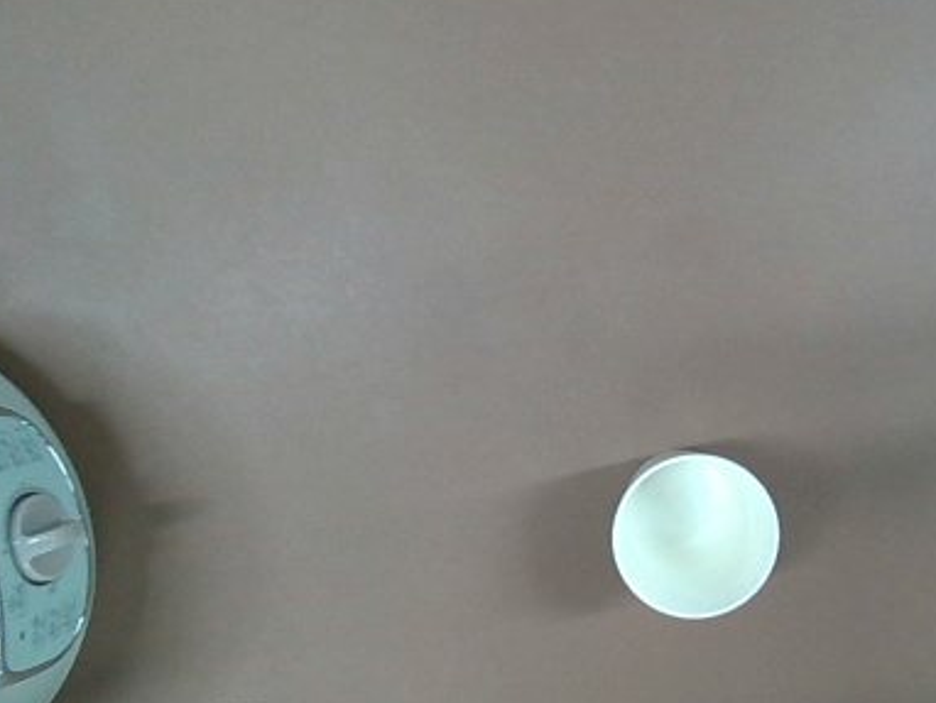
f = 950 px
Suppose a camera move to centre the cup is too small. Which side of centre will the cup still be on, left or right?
right

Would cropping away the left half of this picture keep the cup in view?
yes

